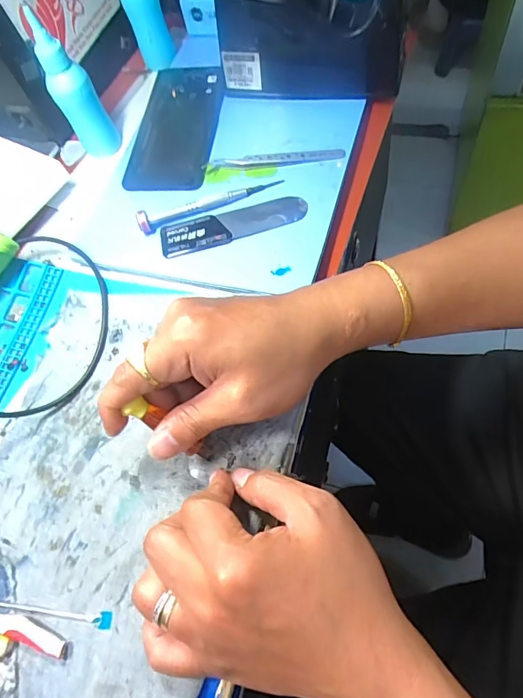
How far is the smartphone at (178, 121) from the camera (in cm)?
41.1
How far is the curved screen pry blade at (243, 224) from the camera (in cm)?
35.4
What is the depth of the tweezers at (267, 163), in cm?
37.4
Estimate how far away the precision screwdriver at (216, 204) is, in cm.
36.4
